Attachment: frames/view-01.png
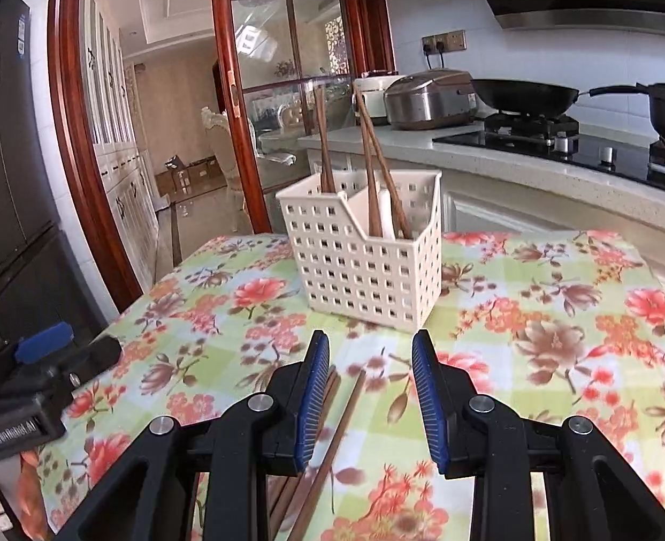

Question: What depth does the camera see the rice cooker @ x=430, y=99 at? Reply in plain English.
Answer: The rice cooker @ x=430, y=99 sits 37 in from the camera.

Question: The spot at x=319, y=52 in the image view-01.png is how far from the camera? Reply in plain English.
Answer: By my estimate, the spot at x=319, y=52 in the image view-01.png is 56 in from the camera.

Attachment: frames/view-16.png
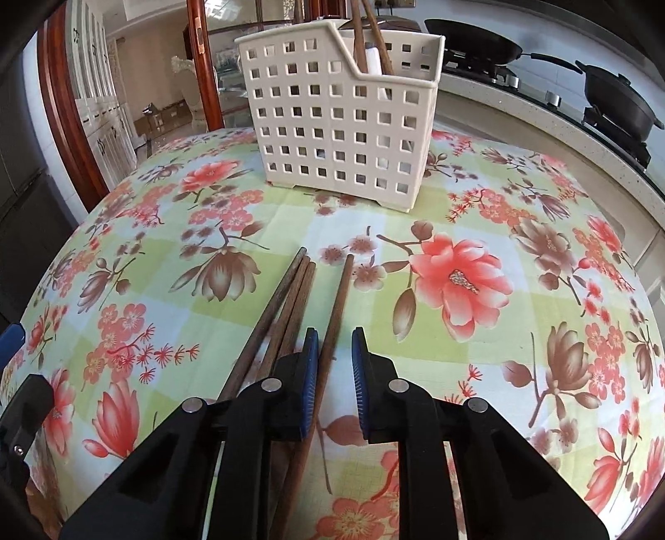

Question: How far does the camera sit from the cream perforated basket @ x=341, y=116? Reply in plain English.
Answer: The distance from the camera to the cream perforated basket @ x=341, y=116 is 6 in.

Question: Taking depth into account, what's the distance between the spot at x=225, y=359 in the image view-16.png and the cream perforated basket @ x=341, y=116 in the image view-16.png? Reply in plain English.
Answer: The direct distance between the spot at x=225, y=359 in the image view-16.png and the cream perforated basket @ x=341, y=116 in the image view-16.png works out to 7 in.

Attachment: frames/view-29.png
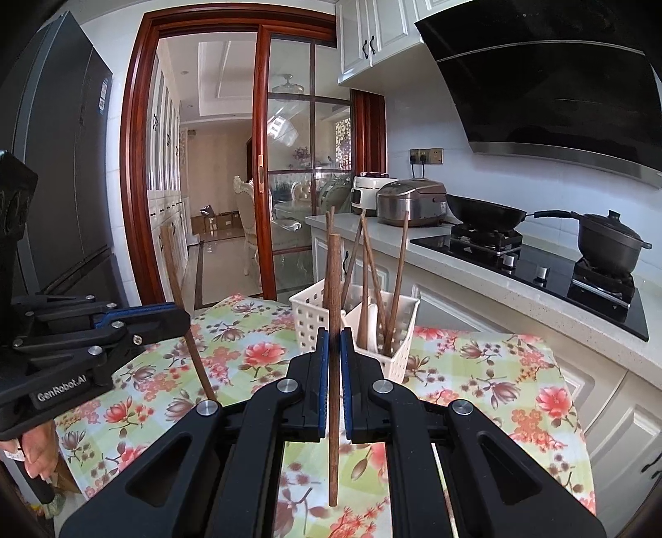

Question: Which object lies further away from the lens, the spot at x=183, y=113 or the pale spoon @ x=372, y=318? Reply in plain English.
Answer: Of the pair the spot at x=183, y=113 and the pale spoon @ x=372, y=318, the one farther out is the spot at x=183, y=113.

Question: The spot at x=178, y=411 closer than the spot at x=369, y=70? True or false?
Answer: true

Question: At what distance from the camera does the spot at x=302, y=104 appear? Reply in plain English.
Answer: The distance from the camera to the spot at x=302, y=104 is 53 in.

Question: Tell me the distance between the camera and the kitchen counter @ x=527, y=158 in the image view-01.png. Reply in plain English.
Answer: The picture puts the kitchen counter @ x=527, y=158 in the image view-01.png at a depth of 21 in.

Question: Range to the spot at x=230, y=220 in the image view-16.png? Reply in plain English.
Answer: The distance from the camera to the spot at x=230, y=220 in the image view-16.png comes out to 8 in.

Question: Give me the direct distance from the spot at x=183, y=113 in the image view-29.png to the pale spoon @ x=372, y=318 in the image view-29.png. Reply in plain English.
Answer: The estimated distance from the pale spoon @ x=372, y=318 in the image view-29.png to the spot at x=183, y=113 in the image view-29.png is 190 in.

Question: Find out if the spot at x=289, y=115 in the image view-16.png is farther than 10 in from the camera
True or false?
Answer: false

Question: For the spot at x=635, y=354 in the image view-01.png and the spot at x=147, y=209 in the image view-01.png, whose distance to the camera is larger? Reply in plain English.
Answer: Comparing the spot at x=635, y=354 in the image view-01.png with the spot at x=147, y=209 in the image view-01.png, the object at greater depth is the spot at x=147, y=209 in the image view-01.png.

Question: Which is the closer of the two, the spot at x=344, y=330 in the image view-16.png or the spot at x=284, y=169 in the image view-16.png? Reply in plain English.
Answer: For the spot at x=344, y=330 in the image view-16.png versus the spot at x=284, y=169 in the image view-16.png, closer to the camera is the spot at x=344, y=330 in the image view-16.png.

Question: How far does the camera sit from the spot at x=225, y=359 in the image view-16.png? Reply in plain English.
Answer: The distance from the camera to the spot at x=225, y=359 in the image view-16.png comes out to 5 in.

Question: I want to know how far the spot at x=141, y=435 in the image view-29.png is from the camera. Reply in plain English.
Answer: The depth of the spot at x=141, y=435 in the image view-29.png is 9 in.

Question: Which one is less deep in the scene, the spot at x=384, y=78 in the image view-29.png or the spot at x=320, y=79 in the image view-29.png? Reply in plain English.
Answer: Between the spot at x=384, y=78 in the image view-29.png and the spot at x=320, y=79 in the image view-29.png, the one that comes first in depth is the spot at x=384, y=78 in the image view-29.png.

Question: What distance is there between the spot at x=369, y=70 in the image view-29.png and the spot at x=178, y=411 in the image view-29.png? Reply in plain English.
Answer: Measured point to point, the spot at x=369, y=70 in the image view-29.png and the spot at x=178, y=411 in the image view-29.png are 60 in apart.

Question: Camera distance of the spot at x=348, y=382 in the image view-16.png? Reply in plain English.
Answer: The spot at x=348, y=382 in the image view-16.png appears at a camera distance of 5 in.

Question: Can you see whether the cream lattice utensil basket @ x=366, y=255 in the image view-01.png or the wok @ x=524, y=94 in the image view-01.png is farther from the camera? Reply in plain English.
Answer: Given the cream lattice utensil basket @ x=366, y=255 in the image view-01.png and the wok @ x=524, y=94 in the image view-01.png, the farther one from the lens is the wok.

